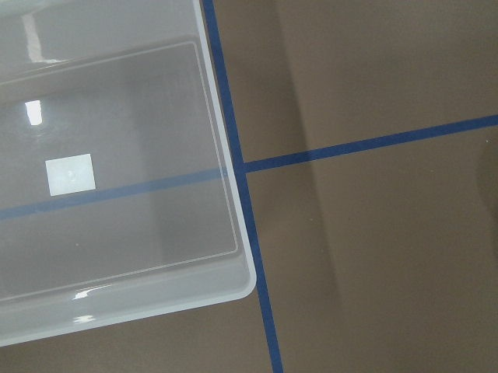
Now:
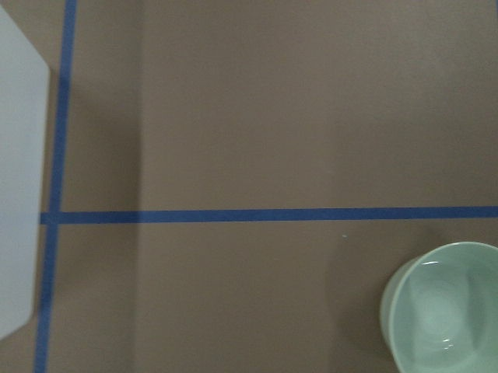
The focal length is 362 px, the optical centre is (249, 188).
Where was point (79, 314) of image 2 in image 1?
[279, 242]
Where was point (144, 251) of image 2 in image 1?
[319, 183]
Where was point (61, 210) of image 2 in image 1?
[244, 161]
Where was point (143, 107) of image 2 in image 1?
[292, 60]
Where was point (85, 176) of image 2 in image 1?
[256, 129]
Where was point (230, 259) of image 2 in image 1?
[393, 177]
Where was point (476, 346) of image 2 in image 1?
out of view
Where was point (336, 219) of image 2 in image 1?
[477, 127]
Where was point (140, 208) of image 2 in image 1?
[308, 148]
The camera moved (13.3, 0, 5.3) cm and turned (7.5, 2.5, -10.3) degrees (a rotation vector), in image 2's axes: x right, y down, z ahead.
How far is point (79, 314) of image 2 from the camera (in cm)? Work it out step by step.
In image 1: (279, 242)
Lens distortion: small
With the camera's turn undone = (279, 242) rotated by (-7.5, -2.5, 10.3) degrees = (249, 295)
Disparity in x = 249 - 79 = 170 px
Pixels from centre = 249 - 249 = 0 px
Depth = (focal length × move right - pixels from centre × move ahead) / disparity = (362 × 13.3 - 0 × 5.3) / 170 = (4814.6 - 0) / 170 = 4814.6 / 170 = 28.3 cm
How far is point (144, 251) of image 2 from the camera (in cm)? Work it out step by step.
In image 1: (319, 183)
Lens distortion: small
With the camera's turn undone = (319, 183) rotated by (-7.5, -2.5, 10.3) degrees = (299, 241)
Disparity in x = 299 - 144 = 155 px
Pixels from centre = 299 - 249 = 50 px
Depth = (focal length × move right - pixels from centre × move ahead) / disparity = (362 × 13.3 - 50 × 5.3) / 155 = (4814.6 - 265) / 155 = 4549.6 / 155 = 29.4 cm
